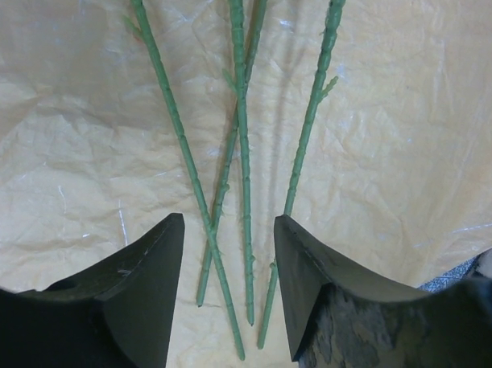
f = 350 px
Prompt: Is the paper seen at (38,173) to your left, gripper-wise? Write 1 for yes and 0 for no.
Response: 1

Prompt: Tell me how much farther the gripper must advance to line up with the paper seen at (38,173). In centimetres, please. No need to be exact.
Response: 4 centimetres.

